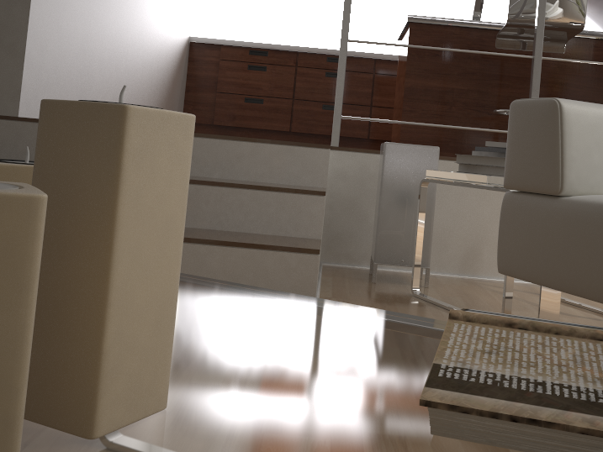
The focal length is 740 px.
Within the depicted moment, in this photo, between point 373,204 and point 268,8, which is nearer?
point 373,204

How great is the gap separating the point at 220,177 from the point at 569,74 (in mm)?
2357

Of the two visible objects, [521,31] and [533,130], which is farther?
[521,31]

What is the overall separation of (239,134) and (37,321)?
214 inches

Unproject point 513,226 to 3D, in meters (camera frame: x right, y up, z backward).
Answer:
(0.46, 0.00, -1.59)

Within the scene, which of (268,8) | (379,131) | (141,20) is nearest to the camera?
(141,20)

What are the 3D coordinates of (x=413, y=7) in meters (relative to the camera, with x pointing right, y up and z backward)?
(0.98, 1.90, -6.23)

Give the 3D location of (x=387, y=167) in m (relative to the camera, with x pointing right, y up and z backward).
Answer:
(0.29, 0.20, -2.49)

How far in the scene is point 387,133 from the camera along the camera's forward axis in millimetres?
5724

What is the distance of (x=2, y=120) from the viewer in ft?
8.52

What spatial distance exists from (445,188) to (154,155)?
2.46m

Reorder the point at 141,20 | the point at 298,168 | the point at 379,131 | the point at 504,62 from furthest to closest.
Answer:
the point at 379,131 → the point at 141,20 → the point at 504,62 → the point at 298,168

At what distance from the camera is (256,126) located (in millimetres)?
5764

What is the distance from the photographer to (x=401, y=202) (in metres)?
2.50

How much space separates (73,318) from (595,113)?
4.37ft

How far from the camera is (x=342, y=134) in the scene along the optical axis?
5.74m

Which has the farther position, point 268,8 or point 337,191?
point 268,8

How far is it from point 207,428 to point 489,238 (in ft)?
8.15

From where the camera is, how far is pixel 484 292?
99.2 inches

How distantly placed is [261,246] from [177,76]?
3662 millimetres

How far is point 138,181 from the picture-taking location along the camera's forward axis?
0.42 metres

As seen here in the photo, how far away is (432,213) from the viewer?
2495 millimetres

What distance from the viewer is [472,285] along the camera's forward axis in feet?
8.72
